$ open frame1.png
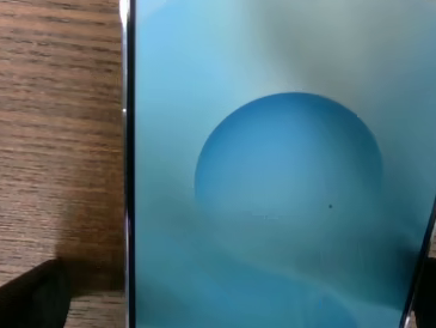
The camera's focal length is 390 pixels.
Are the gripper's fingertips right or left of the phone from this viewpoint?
Left.
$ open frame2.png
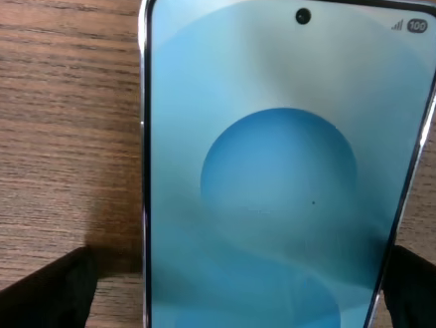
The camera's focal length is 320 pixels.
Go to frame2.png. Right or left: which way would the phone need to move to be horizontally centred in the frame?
Left.
